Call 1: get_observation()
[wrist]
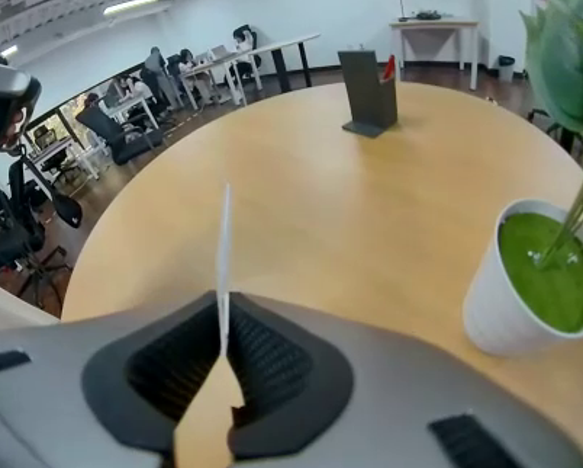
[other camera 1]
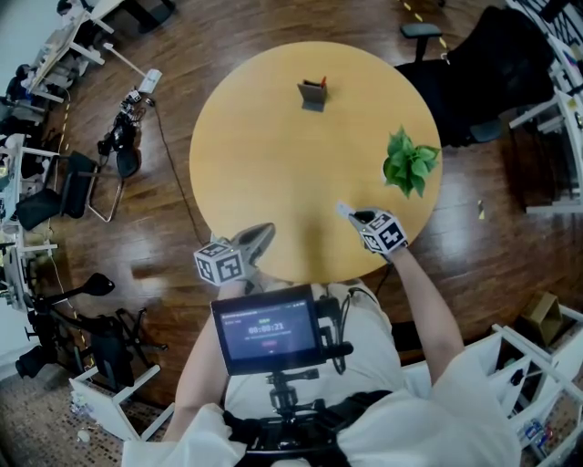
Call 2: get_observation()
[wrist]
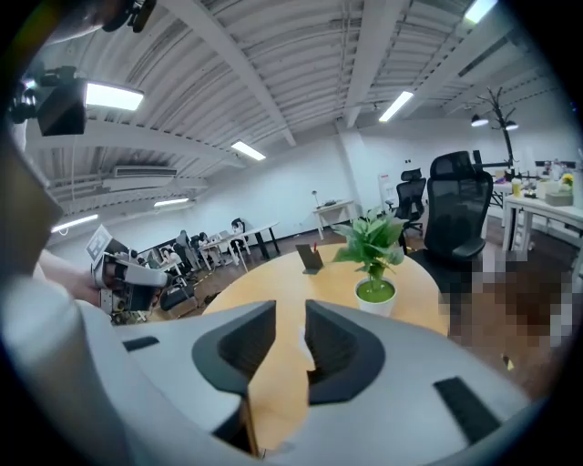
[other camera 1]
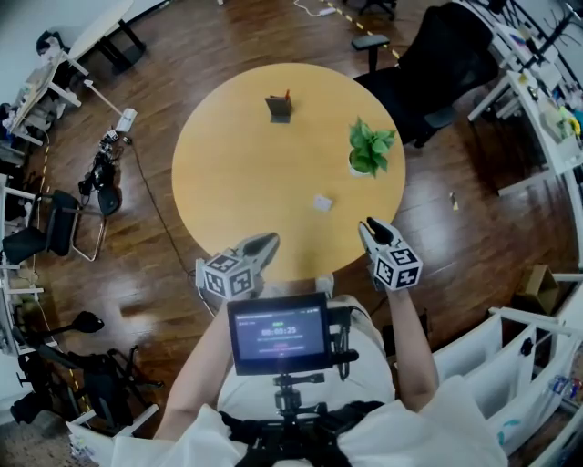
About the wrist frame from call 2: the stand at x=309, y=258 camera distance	0.67 m
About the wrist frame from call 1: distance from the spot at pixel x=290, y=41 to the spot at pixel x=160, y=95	2.53 m
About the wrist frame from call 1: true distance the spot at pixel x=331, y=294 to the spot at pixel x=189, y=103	5.23 m
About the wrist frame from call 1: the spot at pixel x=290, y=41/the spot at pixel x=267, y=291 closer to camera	The spot at pixel x=267, y=291
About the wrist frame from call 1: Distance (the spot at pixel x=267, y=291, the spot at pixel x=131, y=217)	0.34 m
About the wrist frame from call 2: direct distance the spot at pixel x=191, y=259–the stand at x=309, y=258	4.97 m
